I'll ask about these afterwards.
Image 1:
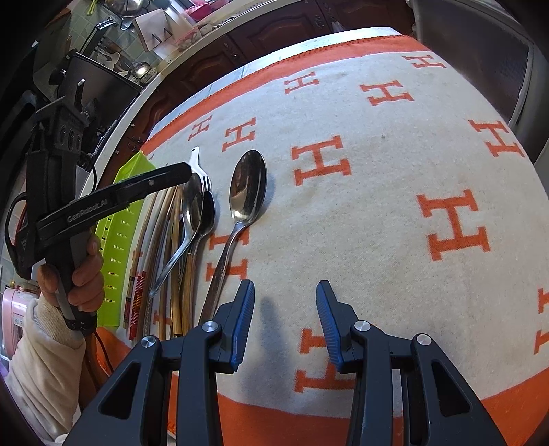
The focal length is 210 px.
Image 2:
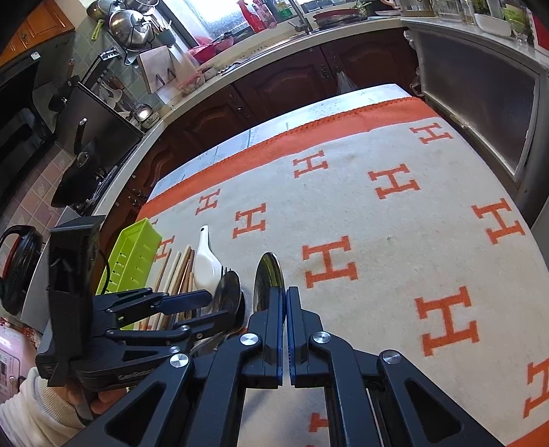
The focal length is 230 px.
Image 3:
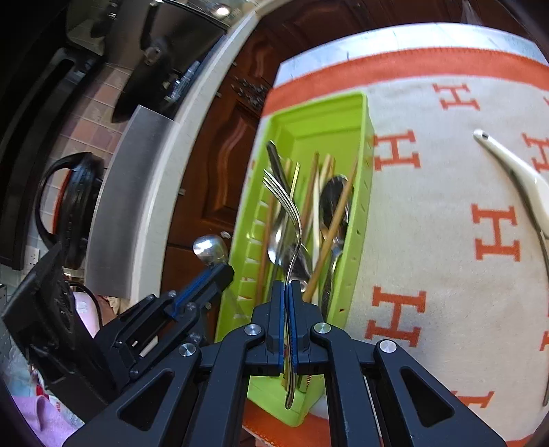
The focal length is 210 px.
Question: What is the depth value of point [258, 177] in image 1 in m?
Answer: approx. 0.161 m

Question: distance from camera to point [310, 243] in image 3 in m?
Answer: approx. 0.195 m

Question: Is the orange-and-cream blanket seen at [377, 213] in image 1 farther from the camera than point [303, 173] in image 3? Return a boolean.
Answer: false

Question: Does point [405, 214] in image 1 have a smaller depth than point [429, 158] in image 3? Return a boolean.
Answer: true

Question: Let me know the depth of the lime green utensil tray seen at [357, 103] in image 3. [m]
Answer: approx. 0.164 m

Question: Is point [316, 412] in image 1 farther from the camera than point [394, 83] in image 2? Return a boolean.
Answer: false

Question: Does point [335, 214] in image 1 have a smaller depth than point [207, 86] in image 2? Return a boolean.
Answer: true

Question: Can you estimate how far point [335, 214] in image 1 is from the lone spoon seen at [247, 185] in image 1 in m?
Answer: approx. 0.072 m

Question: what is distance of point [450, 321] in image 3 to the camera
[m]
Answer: approx. 0.114 m

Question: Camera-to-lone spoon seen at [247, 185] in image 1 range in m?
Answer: approx. 0.163 m

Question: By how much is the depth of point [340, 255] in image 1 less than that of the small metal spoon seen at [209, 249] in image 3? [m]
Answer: 0.029 m

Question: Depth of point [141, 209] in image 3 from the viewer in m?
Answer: approx. 0.307 m

